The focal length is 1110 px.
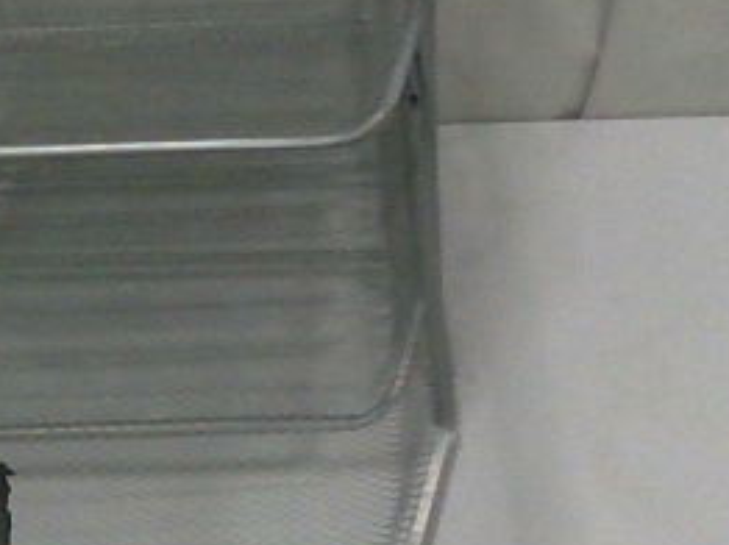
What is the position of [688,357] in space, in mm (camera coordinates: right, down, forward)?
(158, 41, 549)

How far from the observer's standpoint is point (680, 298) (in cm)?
58.9

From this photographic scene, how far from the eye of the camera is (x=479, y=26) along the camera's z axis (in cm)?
71.7

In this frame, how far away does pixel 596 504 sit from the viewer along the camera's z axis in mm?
467

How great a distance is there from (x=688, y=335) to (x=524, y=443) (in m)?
0.122

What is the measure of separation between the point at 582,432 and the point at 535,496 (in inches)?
1.88

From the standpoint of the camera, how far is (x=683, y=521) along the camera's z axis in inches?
18.12

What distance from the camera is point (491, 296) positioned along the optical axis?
0.590 m

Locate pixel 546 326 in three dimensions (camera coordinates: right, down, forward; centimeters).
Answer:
(9.2, 2.7, 57.0)

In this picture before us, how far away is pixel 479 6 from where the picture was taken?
70.9 cm

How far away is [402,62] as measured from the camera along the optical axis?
0.395 metres

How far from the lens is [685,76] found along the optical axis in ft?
2.431
